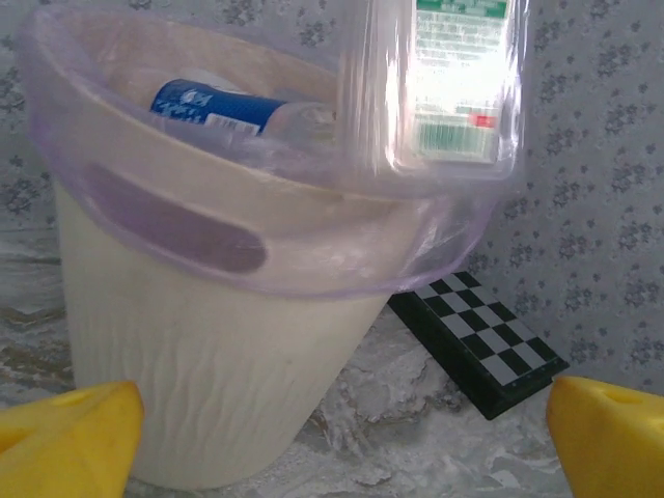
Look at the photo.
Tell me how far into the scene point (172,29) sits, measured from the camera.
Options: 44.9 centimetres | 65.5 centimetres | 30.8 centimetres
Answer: 30.8 centimetres
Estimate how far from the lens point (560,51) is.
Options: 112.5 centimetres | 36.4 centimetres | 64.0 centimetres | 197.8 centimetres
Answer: 64.0 centimetres
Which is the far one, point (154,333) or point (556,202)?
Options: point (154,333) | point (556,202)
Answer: point (556,202)
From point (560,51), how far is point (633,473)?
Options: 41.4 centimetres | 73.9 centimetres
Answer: 73.9 centimetres
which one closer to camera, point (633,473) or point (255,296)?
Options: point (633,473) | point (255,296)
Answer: point (633,473)
